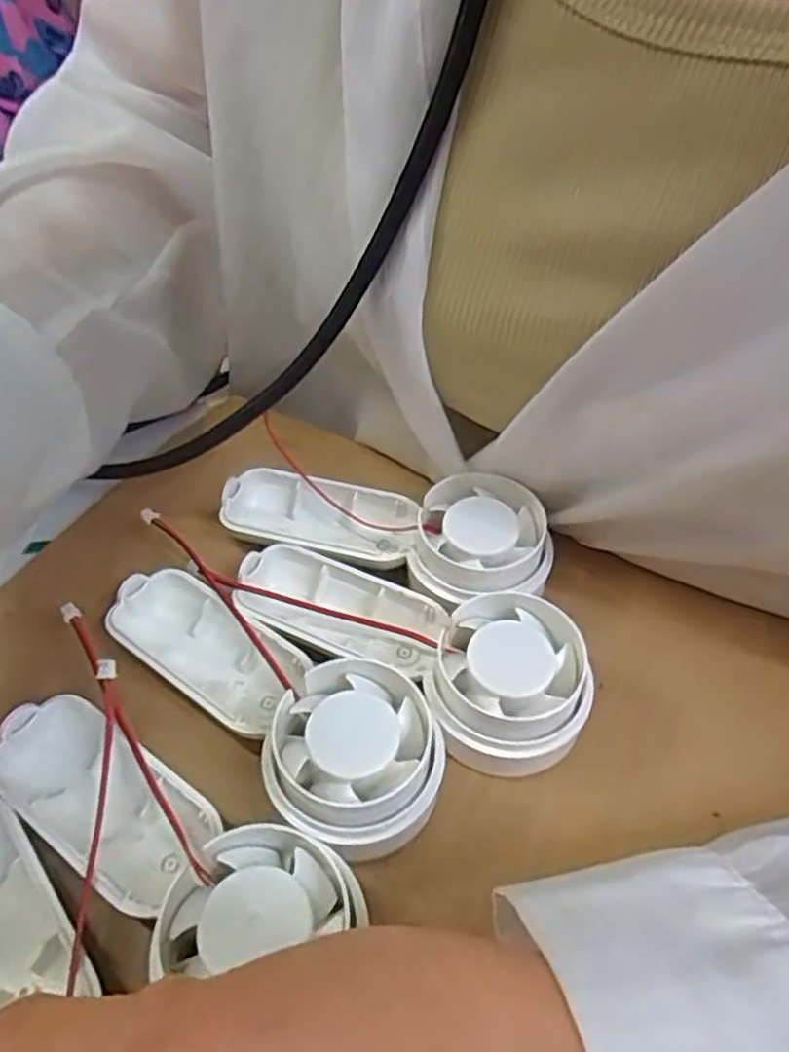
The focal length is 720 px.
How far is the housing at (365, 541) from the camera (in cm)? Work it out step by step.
Opposite edges: (223, 526), (549, 532)
Physical size ~ 11.1 cm
Size in pixels = sqrt((549 - 223)**2 + (532 - 526)**2) = 326 px
Depth = focal length * physical size / size in pixels = 720 * 11.1 / 326 = 24.5 cm
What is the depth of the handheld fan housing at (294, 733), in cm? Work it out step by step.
Opposite edges: (133, 574), (404, 845)
Physical size ~ 11.0 cm
Size in pixels = sqrt((404 - 133)**2 + (845 - 574)**2) = 383 px
Depth = focal length * physical size / size in pixels = 720 * 11.0 / 383 = 20.7 cm
